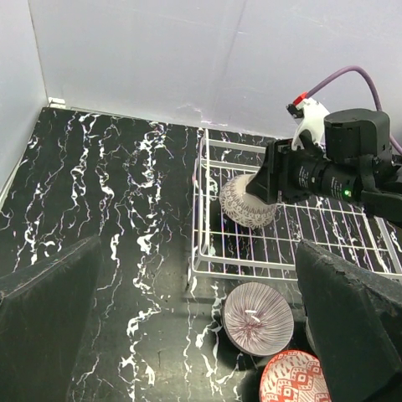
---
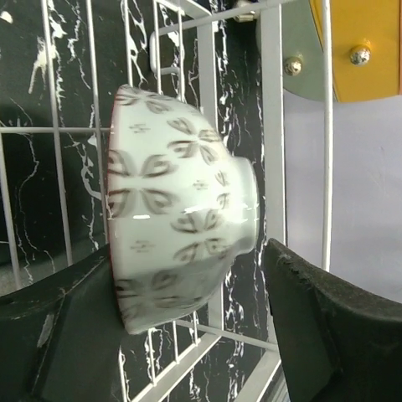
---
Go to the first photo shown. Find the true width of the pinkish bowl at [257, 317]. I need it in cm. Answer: I'd estimate 11.0 centimeters.
